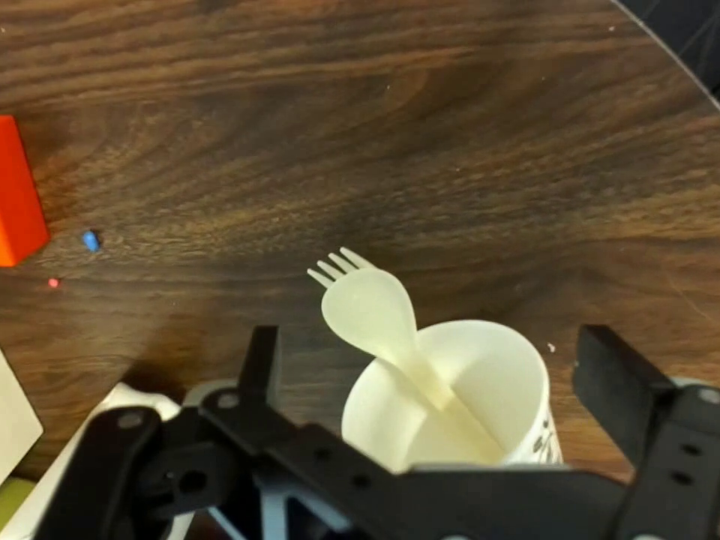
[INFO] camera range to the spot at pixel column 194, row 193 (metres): 0.246
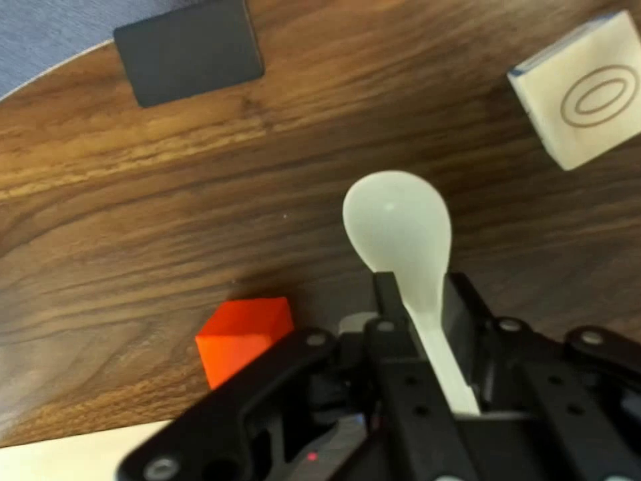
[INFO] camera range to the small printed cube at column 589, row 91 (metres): 0.134
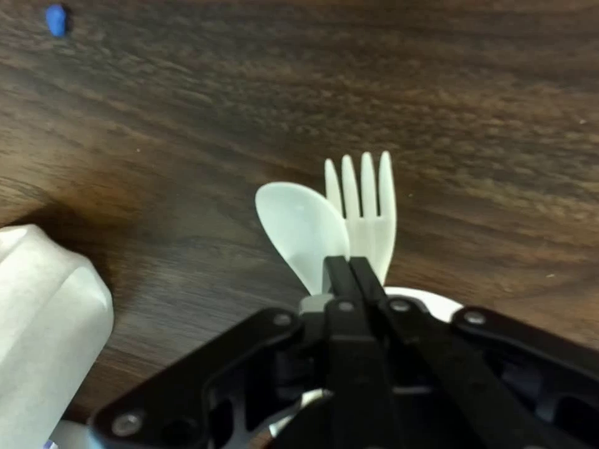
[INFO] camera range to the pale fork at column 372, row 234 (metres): 0.169
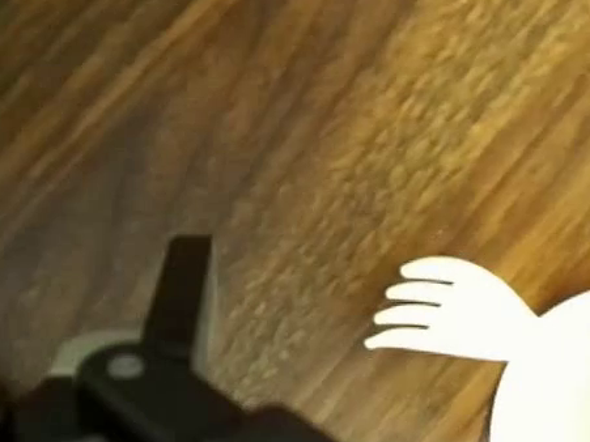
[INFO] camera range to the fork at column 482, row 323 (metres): 0.268
